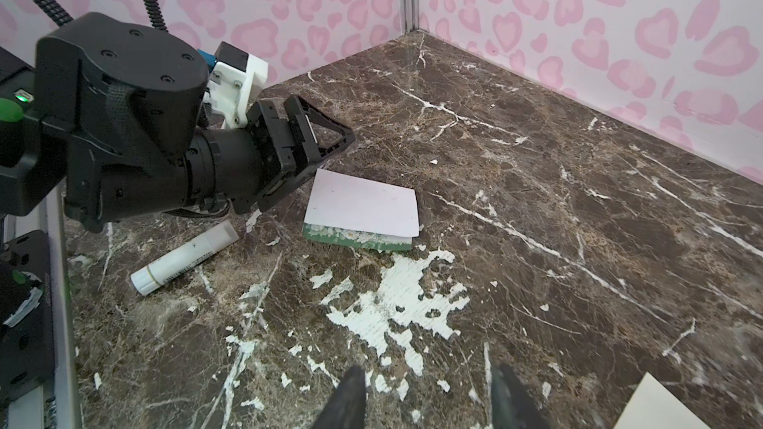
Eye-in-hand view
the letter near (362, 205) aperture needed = 0.081m
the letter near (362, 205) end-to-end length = 0.128m
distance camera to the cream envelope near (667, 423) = 0.258m
